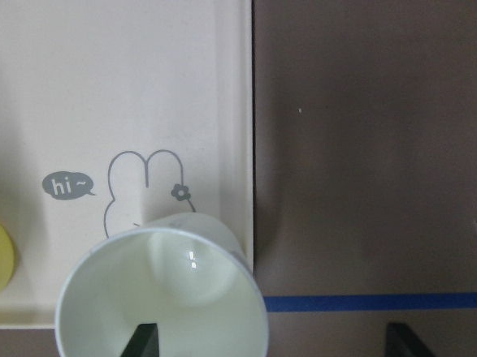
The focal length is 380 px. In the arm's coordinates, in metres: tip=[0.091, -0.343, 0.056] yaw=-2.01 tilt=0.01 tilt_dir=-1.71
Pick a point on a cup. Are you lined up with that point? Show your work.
Cup: pixel (175, 272)
Where the gripper would land: (267, 282)
Error right in the picture ≈ -0.053 m
Error up in the picture ≈ 0.008 m
Picture right, in the arm's axes = (cos(yaw), sin(yaw)) = (cos(-2.01), sin(-2.01)) = (-0.425, -0.905)
Picture up, in the arm's axes = (-sin(yaw), cos(yaw)) = (0.905, -0.425)
Move = error right × picture right + error up × picture up = -0.053 × (-0.425, -0.905) + 0.008 × (0.905, -0.425) = (0.030, 0.045) m
Goal = tip + move = (0.091, -0.343) + (0.030, 0.045) = (0.121, -0.298) m
Length of the move = √(0.030² + 0.045²) = 0.054 m
Lined up (within 0.02 m)? 0.054 ≥ 0.02, so no
